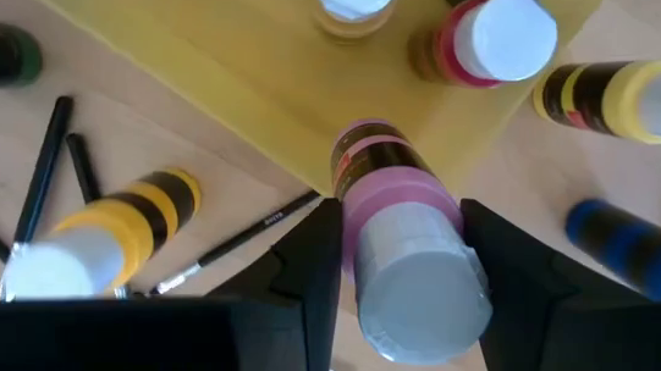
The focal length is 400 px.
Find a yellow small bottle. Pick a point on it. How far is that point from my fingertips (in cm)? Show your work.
Where the fingertips would meet: pixel (404, 217), depth ≈ 10.9 cm
Yellow small bottle: pixel (645, 101), depth ≈ 14.7 cm
Ahead = object depth - fingertip depth = 14.7 - 10.9 = 3.8 cm
Right of the fingertips ≈ 9.4 cm
Down from the fingertips ≈ -3.6 cm
Total distance = √(ahead² + right² + down²) = √(3.8² + 9.4² + (-3.6)²) = 10.8 cm
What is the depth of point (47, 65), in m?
0.206
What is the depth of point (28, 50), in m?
0.197
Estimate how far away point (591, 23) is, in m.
0.222
